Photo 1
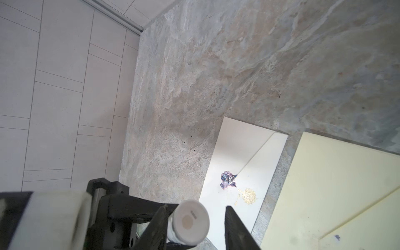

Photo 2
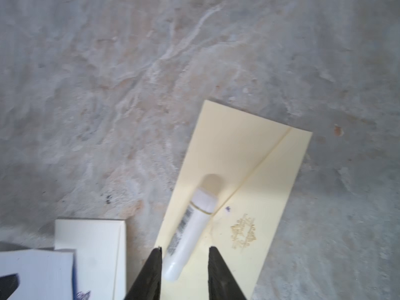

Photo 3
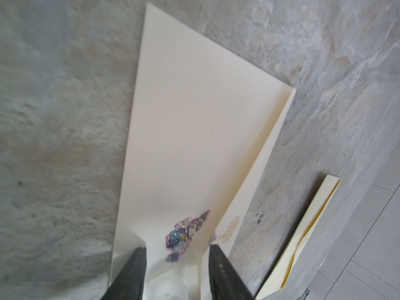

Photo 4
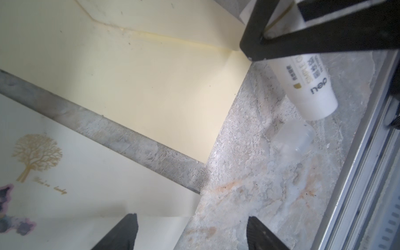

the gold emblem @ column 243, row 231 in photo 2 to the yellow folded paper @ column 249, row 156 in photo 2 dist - 73 millimetres
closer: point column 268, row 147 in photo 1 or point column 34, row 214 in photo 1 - Point column 34, row 214 in photo 1
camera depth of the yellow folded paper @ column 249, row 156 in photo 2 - 184 millimetres
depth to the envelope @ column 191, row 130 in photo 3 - 85 millimetres
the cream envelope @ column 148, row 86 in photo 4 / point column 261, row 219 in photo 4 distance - 162 millimetres
